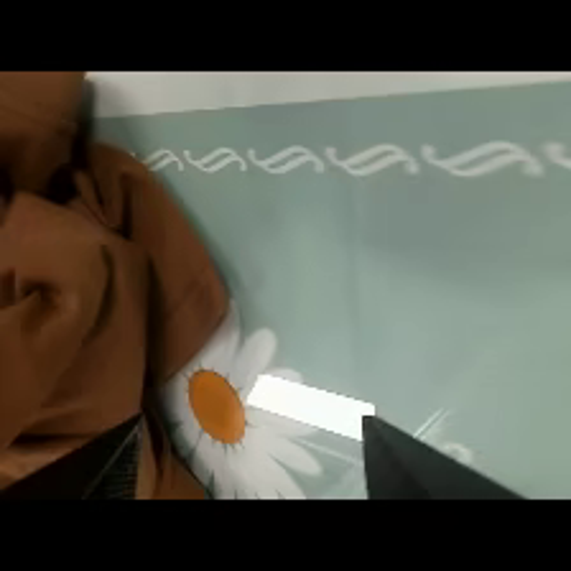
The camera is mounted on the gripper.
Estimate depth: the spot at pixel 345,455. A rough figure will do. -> 26 cm
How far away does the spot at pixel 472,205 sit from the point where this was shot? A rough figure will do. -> 18 cm
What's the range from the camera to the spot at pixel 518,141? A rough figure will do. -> 16 cm
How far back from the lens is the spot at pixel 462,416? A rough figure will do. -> 21 cm
